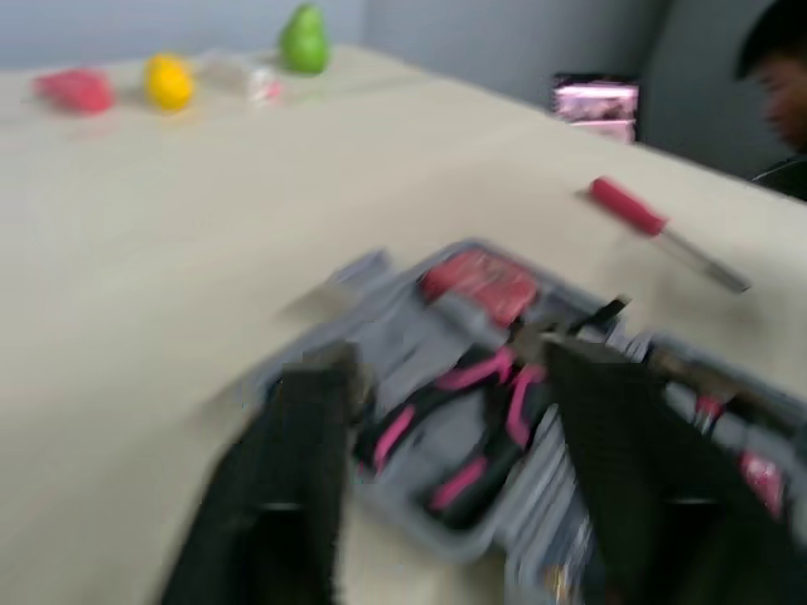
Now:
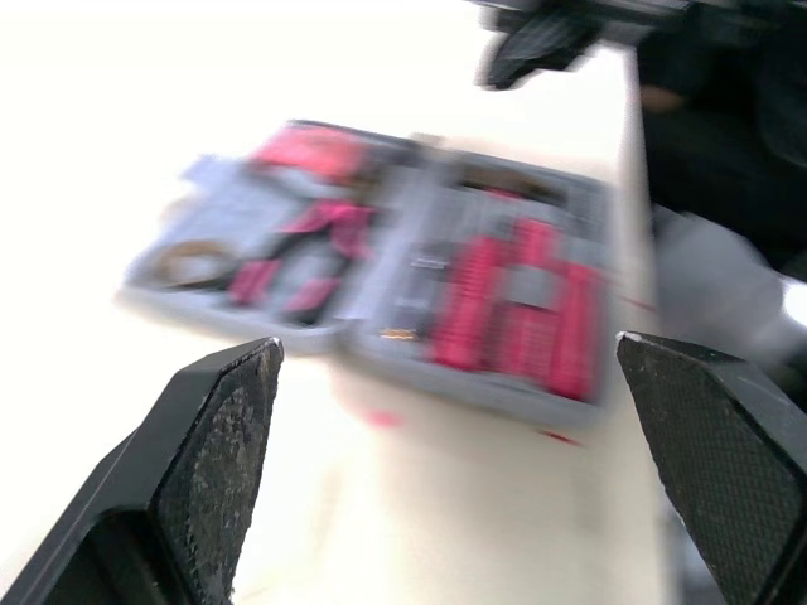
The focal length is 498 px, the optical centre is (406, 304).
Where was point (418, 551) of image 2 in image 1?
out of view
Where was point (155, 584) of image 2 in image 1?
on the gripper
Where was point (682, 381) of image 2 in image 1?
on the gripper
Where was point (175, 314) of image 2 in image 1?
hidden
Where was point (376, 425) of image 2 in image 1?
out of view
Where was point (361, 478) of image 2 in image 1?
out of view
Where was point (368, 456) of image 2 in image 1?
out of view
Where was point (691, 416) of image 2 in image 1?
on the gripper
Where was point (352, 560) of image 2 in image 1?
out of view
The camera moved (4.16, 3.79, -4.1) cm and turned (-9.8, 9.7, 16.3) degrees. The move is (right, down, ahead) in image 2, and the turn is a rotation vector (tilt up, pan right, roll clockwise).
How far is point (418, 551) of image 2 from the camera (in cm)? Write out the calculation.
Match in image 1: out of view, so can't triangulate
Depth by eye: about 17.3 cm
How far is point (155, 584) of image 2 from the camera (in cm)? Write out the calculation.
Match in image 1: it moves with the camera, so can't triangulate
Depth by eye: about 5.8 cm
